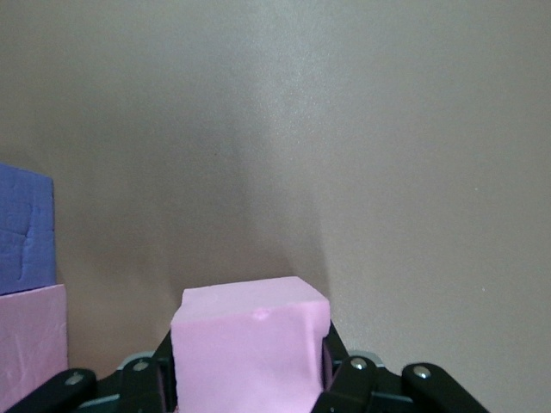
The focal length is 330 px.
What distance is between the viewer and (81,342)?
18.4cm

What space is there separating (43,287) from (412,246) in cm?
20.8

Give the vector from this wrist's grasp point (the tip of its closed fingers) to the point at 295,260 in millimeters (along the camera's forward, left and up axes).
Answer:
(31, -21, 29)

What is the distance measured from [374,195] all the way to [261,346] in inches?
4.64

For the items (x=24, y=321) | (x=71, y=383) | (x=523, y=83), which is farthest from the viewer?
(x=523, y=83)

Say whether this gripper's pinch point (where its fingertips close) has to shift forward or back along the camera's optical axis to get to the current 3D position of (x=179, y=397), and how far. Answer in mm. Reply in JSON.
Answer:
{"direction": "back", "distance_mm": 45}

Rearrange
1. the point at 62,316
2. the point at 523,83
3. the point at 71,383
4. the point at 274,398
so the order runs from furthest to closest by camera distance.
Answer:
the point at 523,83, the point at 62,316, the point at 274,398, the point at 71,383

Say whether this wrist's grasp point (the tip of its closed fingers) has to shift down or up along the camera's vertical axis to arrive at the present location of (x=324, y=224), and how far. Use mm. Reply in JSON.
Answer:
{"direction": "up", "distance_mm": 50}

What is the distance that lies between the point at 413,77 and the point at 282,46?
87 millimetres

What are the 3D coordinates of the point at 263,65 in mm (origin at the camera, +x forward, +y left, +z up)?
(211, 9, 90)

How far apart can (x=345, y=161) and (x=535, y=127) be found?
0.418ft

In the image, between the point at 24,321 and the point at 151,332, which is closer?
the point at 24,321

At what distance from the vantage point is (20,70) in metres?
0.204

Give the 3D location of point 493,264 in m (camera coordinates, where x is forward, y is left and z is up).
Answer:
(0.199, -0.130, -0.034)

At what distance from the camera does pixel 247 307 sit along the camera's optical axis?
12.9 centimetres

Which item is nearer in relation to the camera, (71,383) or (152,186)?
(71,383)

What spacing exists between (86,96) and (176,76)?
56 mm

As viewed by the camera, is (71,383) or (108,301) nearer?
(71,383)

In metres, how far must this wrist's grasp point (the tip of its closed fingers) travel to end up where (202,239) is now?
0.061

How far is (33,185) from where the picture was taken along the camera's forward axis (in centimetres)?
18.0

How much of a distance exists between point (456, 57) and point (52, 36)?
26.0cm

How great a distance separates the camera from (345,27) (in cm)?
21.7

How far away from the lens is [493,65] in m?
0.217

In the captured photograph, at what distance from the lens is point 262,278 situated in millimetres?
193

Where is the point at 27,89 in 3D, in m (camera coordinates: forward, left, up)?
(0.203, 0.154, 0.073)

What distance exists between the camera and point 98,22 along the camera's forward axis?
0.692 ft

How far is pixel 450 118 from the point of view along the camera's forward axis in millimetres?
211
